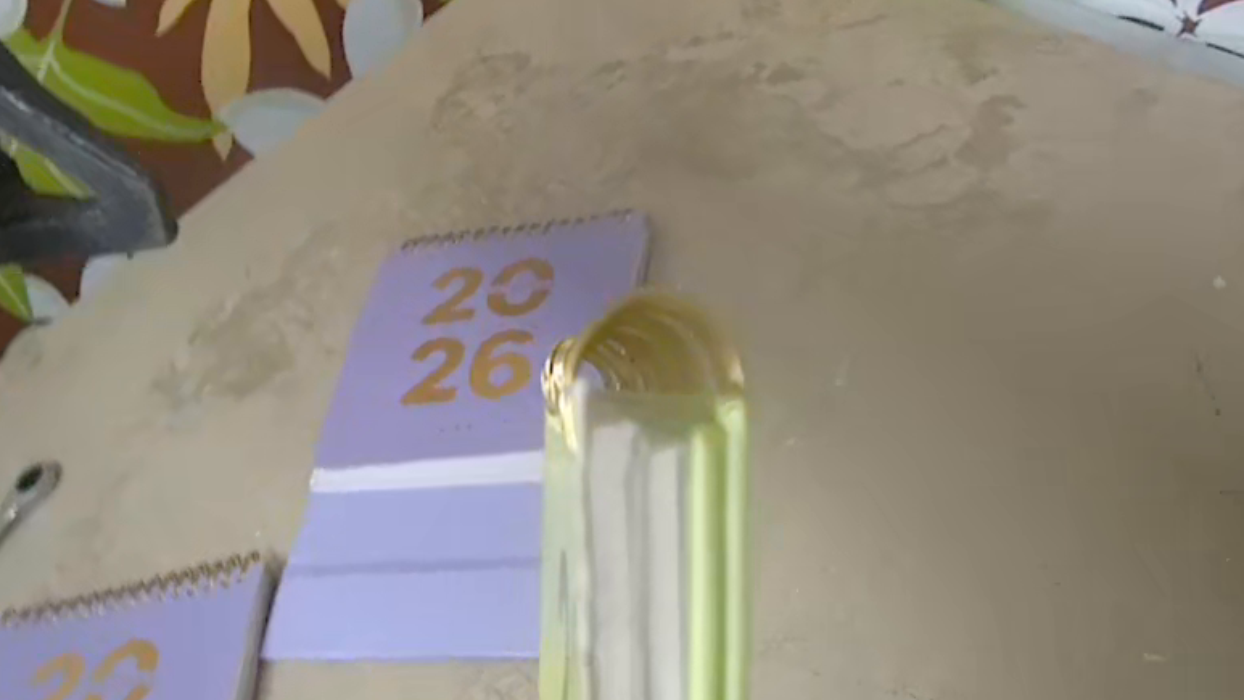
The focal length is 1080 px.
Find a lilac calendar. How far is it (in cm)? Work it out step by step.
Position in the image: (414, 557)
Edges: (394, 659), (519, 227)
Apparent span = √((519 − 394)² + (659 − 227)²) = 450 px
Actual span ≈ 21.1 cm
Distance = focal length × actual span / apparent span = 1080 × 21.1 / 450 = 50.6 cm
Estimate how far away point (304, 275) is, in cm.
63.2
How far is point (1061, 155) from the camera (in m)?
0.511
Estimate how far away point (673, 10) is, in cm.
68.1
